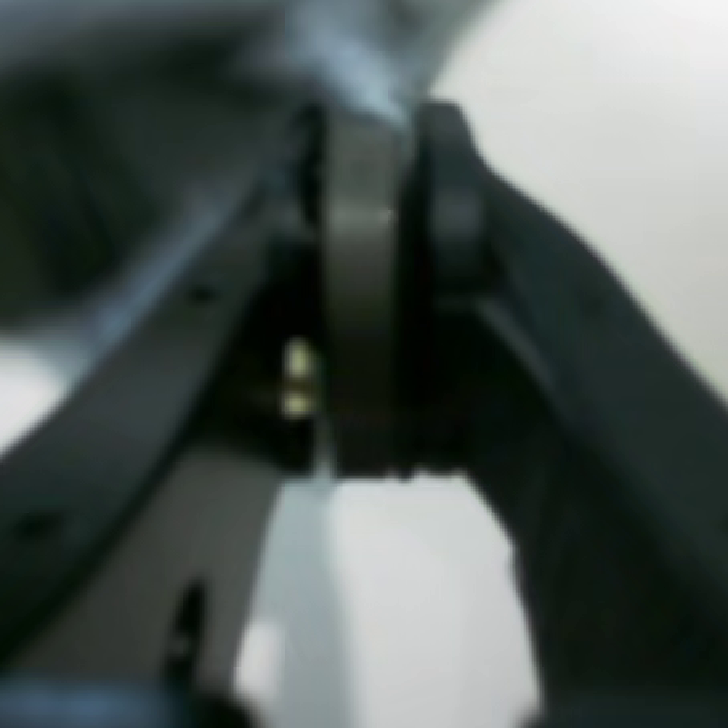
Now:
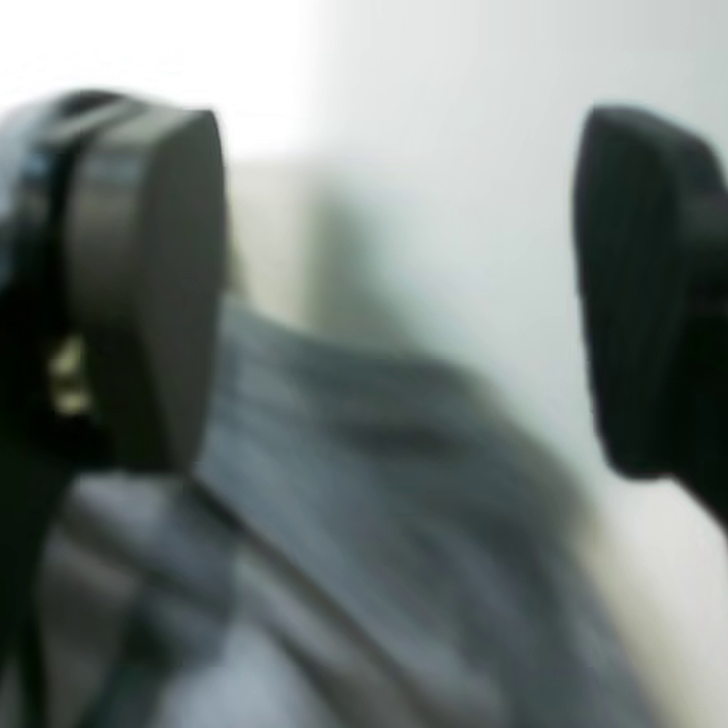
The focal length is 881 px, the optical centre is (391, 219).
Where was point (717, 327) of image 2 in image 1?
on the gripper
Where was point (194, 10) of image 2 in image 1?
out of view
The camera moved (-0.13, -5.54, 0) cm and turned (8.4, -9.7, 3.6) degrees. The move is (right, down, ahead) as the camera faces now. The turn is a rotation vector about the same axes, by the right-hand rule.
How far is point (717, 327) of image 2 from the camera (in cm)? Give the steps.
Match in image 1: it moves with the camera, so can't triangulate
Depth ≈ 7.7 cm
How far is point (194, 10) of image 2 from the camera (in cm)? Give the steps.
Match in image 1: out of view, so can't triangulate
Depth ≈ 24.7 cm
